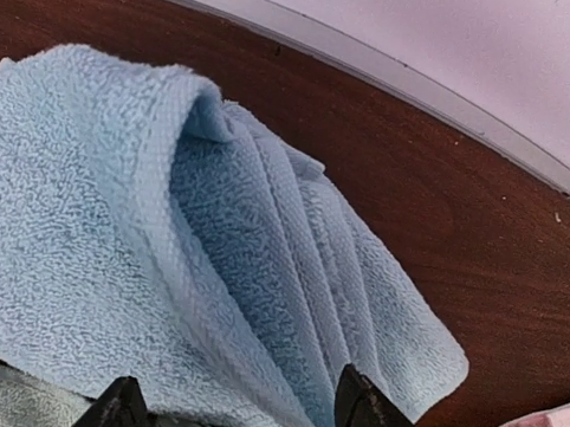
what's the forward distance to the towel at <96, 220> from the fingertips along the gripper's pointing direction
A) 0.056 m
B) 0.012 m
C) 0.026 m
C)
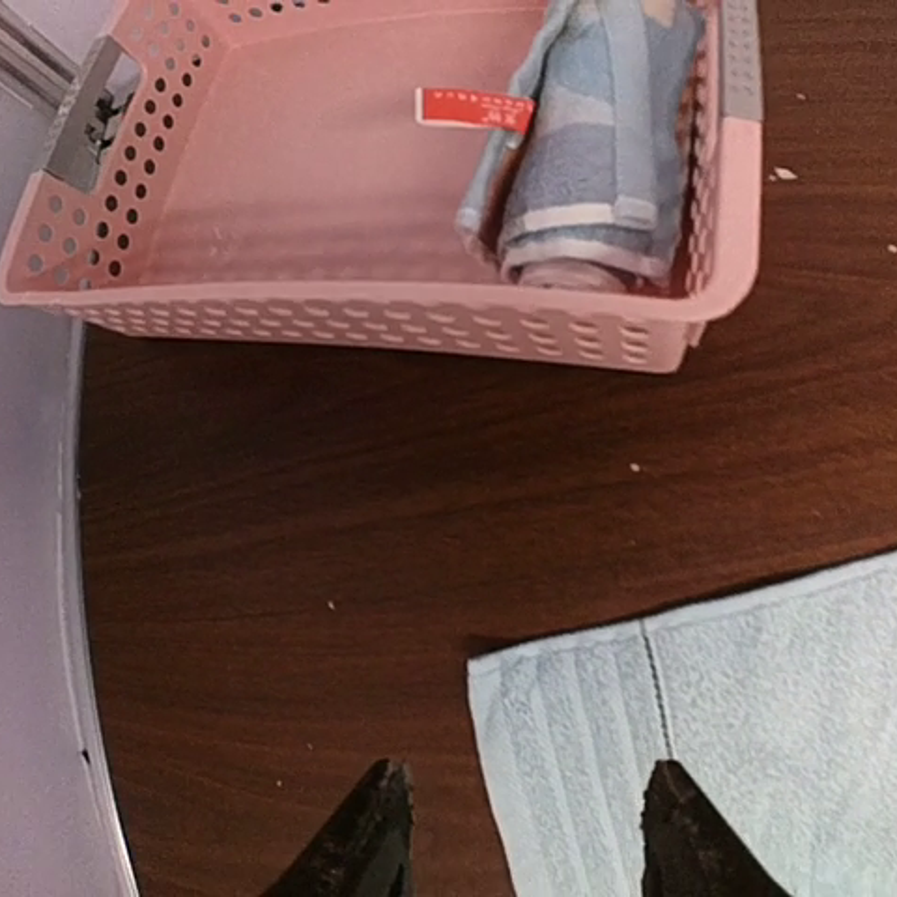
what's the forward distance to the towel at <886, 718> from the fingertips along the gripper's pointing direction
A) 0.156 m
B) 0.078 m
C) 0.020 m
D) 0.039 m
B)
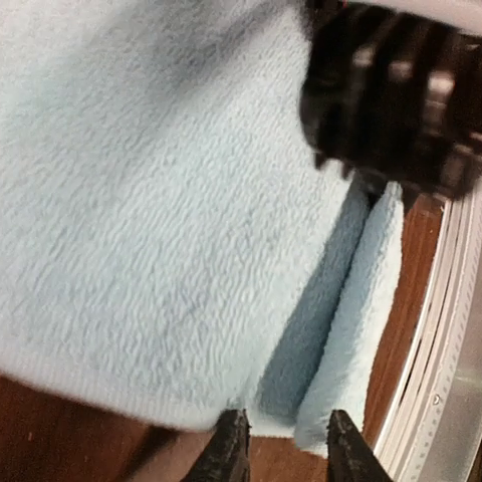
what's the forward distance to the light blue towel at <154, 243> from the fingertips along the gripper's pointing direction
0.005 m.
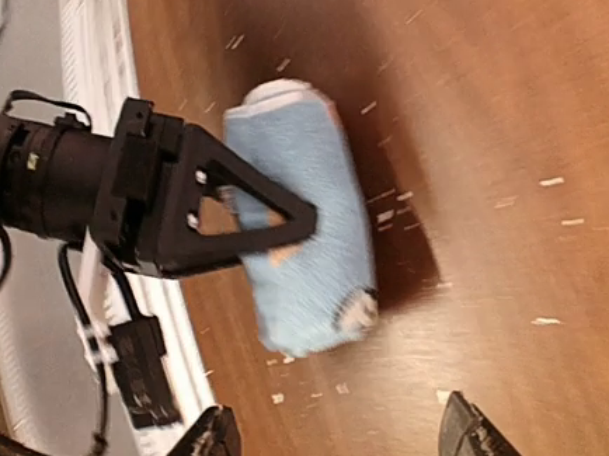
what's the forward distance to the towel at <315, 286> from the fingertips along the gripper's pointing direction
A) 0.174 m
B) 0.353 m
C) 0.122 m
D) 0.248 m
C)
